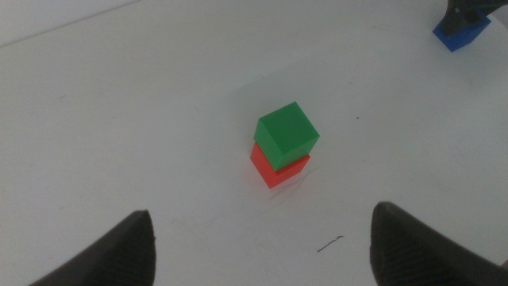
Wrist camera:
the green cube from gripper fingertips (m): 0.265
